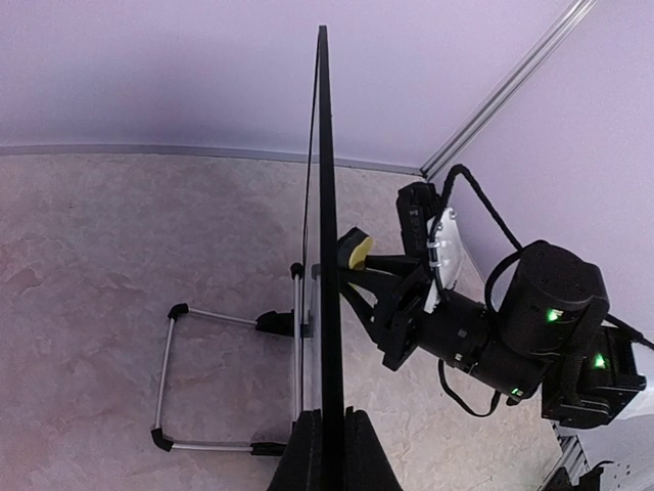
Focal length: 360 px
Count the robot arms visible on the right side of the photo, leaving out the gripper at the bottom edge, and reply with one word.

One

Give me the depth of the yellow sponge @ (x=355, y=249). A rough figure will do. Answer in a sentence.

It's about 31 cm away.

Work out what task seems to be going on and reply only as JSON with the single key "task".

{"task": "wiping an upright board with a sponge or eraser"}

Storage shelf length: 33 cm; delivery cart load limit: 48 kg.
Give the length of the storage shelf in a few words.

33 cm

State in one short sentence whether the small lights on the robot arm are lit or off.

The small lights on the arm are lit green.

